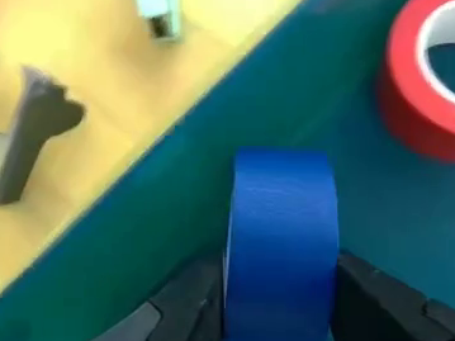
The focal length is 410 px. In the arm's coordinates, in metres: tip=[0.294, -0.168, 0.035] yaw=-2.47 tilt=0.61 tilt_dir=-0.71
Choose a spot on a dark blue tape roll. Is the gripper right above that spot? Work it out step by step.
Dark blue tape roll: at (281, 232)
Where the gripper would land: (283, 271)
Offset right in the image ≈ 0.000 m
Offset up in the image ≈ 0.008 m
Image right, in the arm's axes = (cos(yaw), sin(yaw)) = (cos(-2.47), sin(-2.47)) = (-0.783, -0.622)
Image up, in the arm's axes = (-sin(yaw), cos(yaw)) = (0.622, -0.783)
Move = offset right * image right + offset up * image up = 0.000 * (-0.783, -0.622) + 0.008 * (0.622, -0.783) = (0.005, -0.006) m
Goal = tip + move = (0.294, -0.168) + (0.005, -0.006) = (0.299, -0.174) m
Distance to move = sqrt(0.005^2 + (-0.006)^2) = 0.008 m
Lined up (within 0.02 m)? 0.008 < 0.02, so yes
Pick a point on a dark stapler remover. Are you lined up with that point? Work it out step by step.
Dark stapler remover: at (25, 140)
Where the gripper would land: (283, 271)
Offset right in the image ≈ -0.093 m
Offset up in the image ≈ 0.048 m
Image right, in the arm's axes = (cos(yaw), sin(yaw)) = (cos(-2.47), sin(-2.47)) = (-0.783, -0.622)
Image up, in the arm's axes = (-sin(yaw), cos(yaw)) = (0.622, -0.783)
Move = offset right * image right + offset up * image up = -0.093 * (-0.783, -0.622) + 0.048 * (0.622, -0.783) = (0.103, 0.020) m
Goal = tip + move = (0.294, -0.168) + (0.103, 0.020) = (0.397, -0.148) m
Distance to move = sqrt(0.103^2 + 0.020^2) = 0.105 m
Lined up (within 0.02 m)? 0.105 >= 0.02, so no
